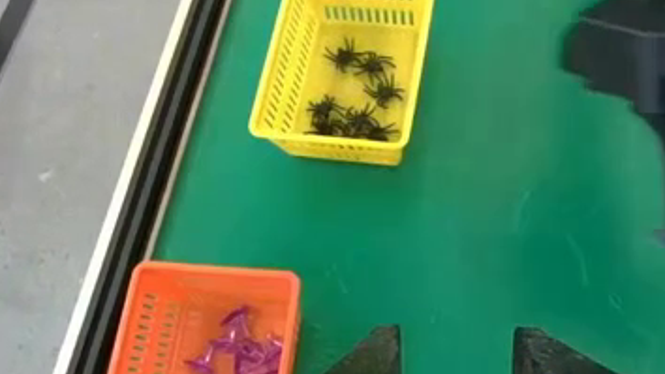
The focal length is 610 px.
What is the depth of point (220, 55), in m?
0.519
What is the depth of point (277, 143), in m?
0.439
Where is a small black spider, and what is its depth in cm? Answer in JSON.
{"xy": [371, 64], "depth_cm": 49.5}
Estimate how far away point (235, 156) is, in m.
0.485
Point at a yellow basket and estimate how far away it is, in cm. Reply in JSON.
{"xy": [363, 4], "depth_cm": 49.0}
